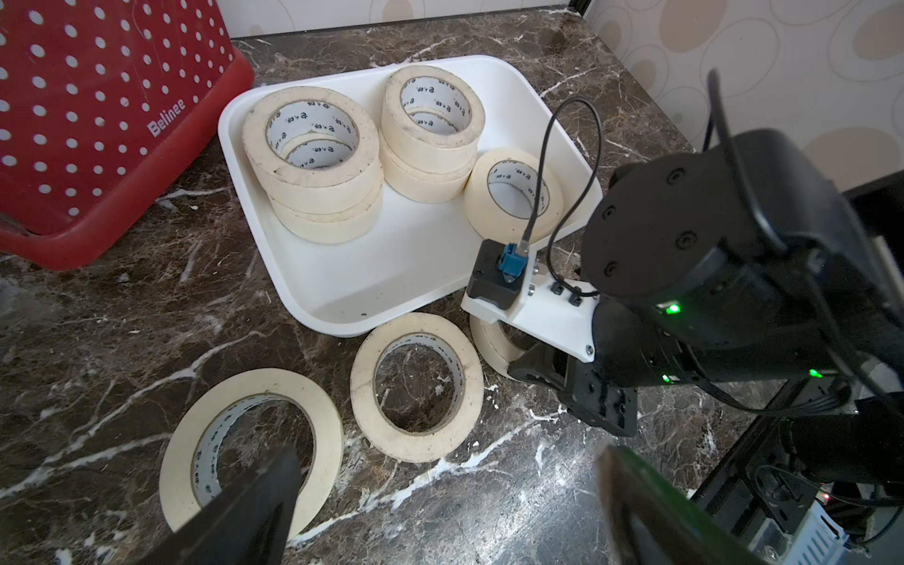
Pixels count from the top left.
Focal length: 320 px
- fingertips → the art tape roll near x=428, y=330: 0.196 meters
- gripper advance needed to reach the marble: 0.156 meters
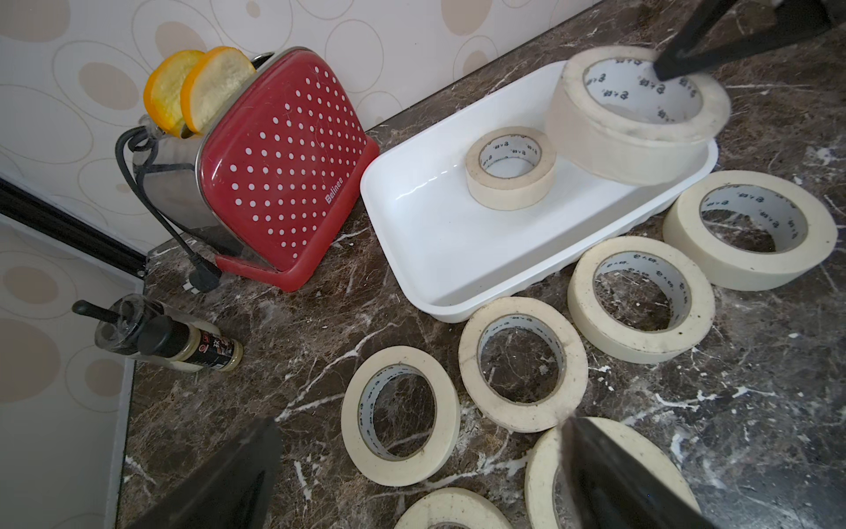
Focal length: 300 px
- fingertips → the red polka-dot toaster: 0.342 meters
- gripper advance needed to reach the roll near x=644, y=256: 0.210 meters
